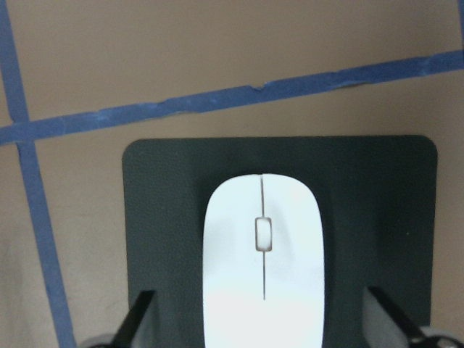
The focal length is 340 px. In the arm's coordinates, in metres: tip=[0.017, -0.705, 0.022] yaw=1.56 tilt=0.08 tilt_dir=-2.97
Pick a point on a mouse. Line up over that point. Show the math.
Mouse: at (262, 268)
Going straight down, the gripper lands at: (257, 287)
Gap right in the picture: about 0.003 m
Gap up in the picture: about 0.010 m
Picture right, in the arm's axes = (cos(yaw), sin(yaw)) = (cos(1.56), sin(1.56)) = (0.011, 1.000)
Picture up, in the arm's axes = (-sin(yaw), cos(yaw)) = (-1.000, 0.011)
Move = gap right * picture right + gap up * picture up = 0.003 * (0.011, 1.000) + 0.010 * (-1.000, 0.011) = (-0.010, 0.003) m
Goal = tip + move = (0.017, -0.705) + (-0.010, 0.003) = (0.007, -0.702) m
Distance to move = sqrt((-0.010)^2 + 0.003^2) = 0.010 m
Lined up before moving (within 0.02 m)? 0.010 < 0.02, so yes
